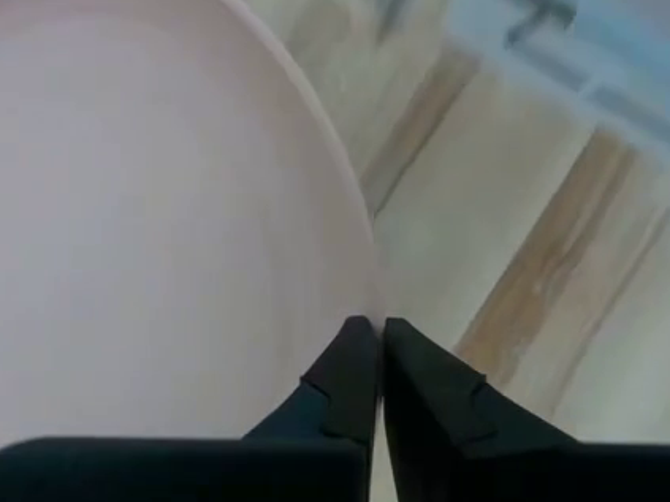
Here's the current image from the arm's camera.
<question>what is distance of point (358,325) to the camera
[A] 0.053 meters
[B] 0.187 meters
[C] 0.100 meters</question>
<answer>[C] 0.100 meters</answer>
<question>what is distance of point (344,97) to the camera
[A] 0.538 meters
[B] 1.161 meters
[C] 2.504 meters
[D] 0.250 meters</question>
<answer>[D] 0.250 meters</answer>
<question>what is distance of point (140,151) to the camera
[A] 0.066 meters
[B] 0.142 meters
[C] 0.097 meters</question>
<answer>[B] 0.142 meters</answer>
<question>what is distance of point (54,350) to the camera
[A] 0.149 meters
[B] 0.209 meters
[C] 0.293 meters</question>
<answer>[A] 0.149 meters</answer>
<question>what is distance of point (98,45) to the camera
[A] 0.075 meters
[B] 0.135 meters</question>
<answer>[B] 0.135 meters</answer>
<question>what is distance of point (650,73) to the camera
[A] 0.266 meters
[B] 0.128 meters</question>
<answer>[A] 0.266 meters</answer>
